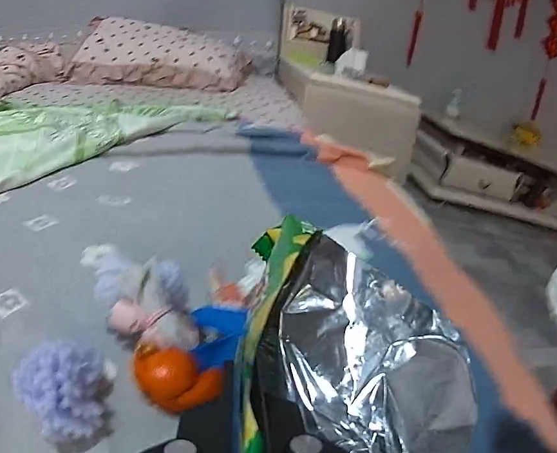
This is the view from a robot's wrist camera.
Question: Quick one: depth of the spot at pixel [456, 238]?
Options: 9 feet | 18 feet | 6 feet | 13 feet
Answer: 6 feet

Question: From where this photo was taken, how far away is the spot at pixel [323, 108]?
Options: 4 feet | 2 feet | 1 foot
Answer: 4 feet

Question: Is distance camera to the spot at pixel [157, 209] smaller than 1 foot?
Options: No | Yes
Answer: No

Question: Which one is less deep in the scene, the spot at pixel [481, 47] or the spot at pixel [151, 69]?
Options: the spot at pixel [481, 47] | the spot at pixel [151, 69]
Answer: the spot at pixel [151, 69]

Question: the camera and the spot at pixel [402, 299] less than 0.29 feet apart?
Options: Yes | No
Answer: No

Question: Determine the distance from the spot at pixel [323, 108] to the spot at pixel [225, 430].
Options: 2 feet | 1 foot | 5 feet | 10 feet
Answer: 5 feet

Question: Is the gap between the camera and the spot at pixel [225, 430] smaller than 0.58 feet?
Options: Yes | No
Answer: Yes

